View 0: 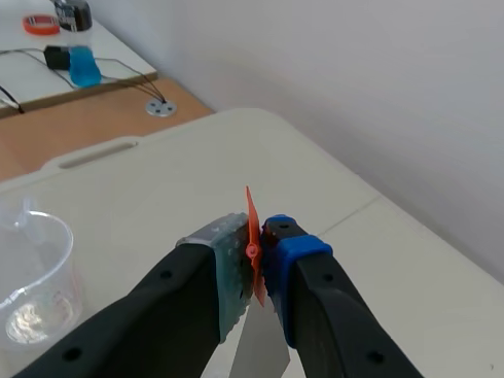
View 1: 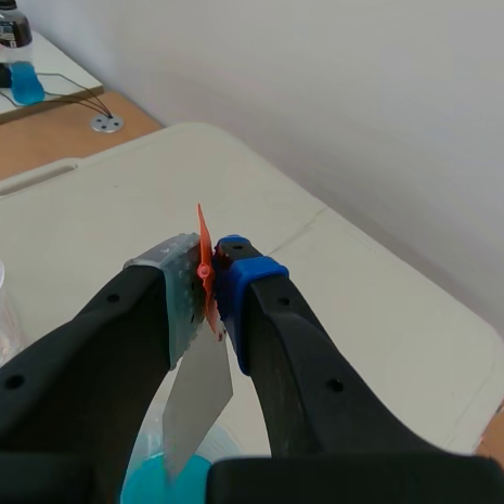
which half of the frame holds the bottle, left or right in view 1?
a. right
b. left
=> b.
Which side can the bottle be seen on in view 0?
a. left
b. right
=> a.
